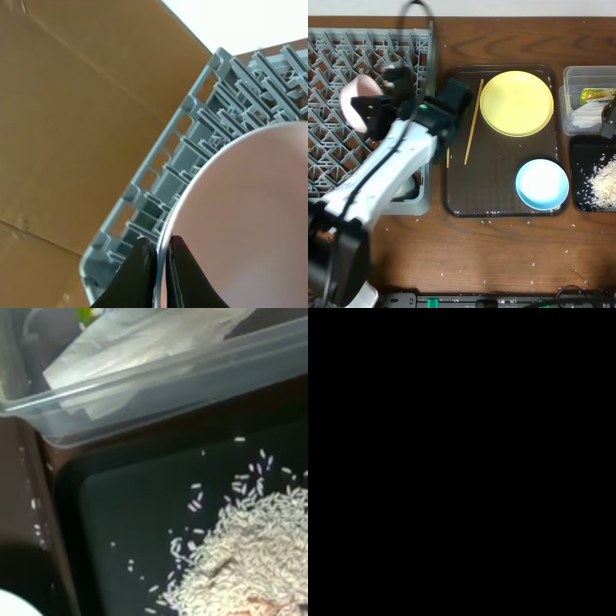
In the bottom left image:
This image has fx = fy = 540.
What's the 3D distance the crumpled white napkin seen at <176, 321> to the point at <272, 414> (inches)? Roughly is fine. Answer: Approx. 3 inches
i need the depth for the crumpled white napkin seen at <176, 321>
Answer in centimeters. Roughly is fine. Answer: Approx. 37 centimeters
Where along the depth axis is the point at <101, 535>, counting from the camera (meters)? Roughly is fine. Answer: Approx. 0.37 meters
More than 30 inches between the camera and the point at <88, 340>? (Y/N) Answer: N
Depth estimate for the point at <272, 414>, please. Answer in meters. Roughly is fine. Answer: Approx. 0.38 meters
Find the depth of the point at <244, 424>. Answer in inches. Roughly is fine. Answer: Approx. 15 inches
